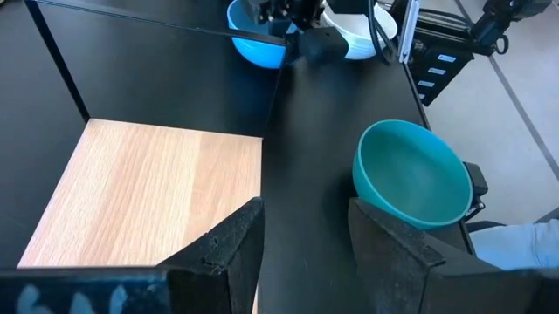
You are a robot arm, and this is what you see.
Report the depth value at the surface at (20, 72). 38.1 cm
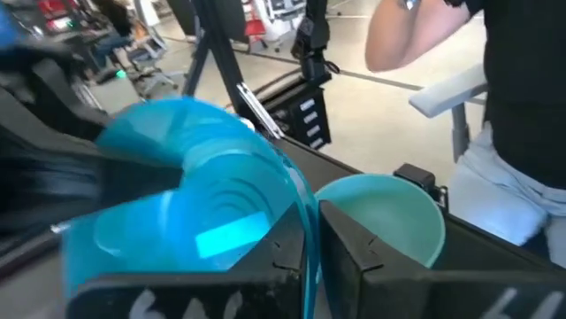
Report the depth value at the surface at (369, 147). 177.9 cm
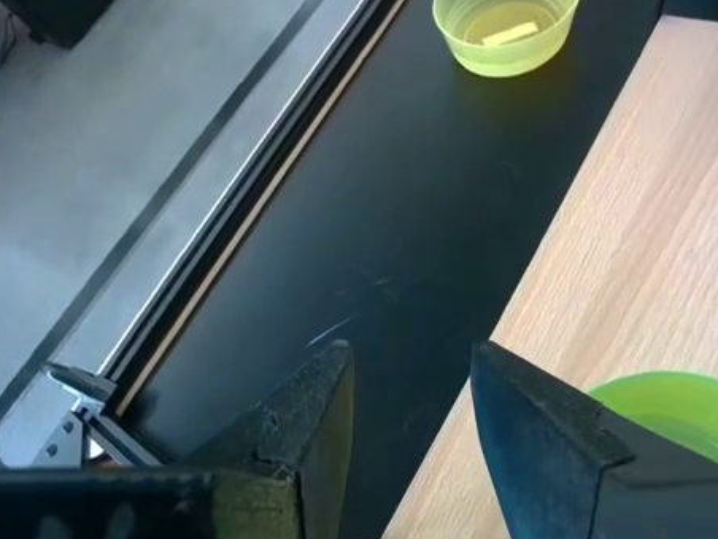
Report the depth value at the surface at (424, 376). 35.0 cm
